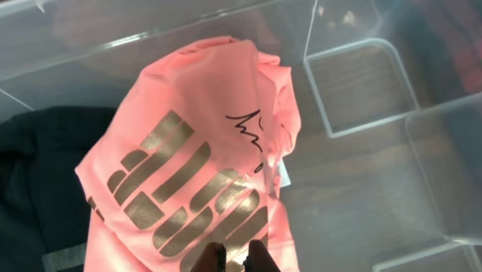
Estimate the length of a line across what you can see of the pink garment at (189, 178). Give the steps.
Real size ≈ 11.9 cm
Opposite edges: (81, 181), (277, 176)
Apparent size = √((277 − 81)² + (181 − 176)²) = 196 px
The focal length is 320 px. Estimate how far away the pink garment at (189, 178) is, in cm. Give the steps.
Distance = focal length × real size / apparent size = 320 × 11.9 / 196 = 19.4 cm
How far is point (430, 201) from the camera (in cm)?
24.7
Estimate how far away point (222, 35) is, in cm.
18.7
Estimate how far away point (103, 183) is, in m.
0.189
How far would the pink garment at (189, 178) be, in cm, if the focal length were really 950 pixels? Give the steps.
Distance = focal length × real size / apparent size = 950 × 11.9 / 196 = 57.7 cm
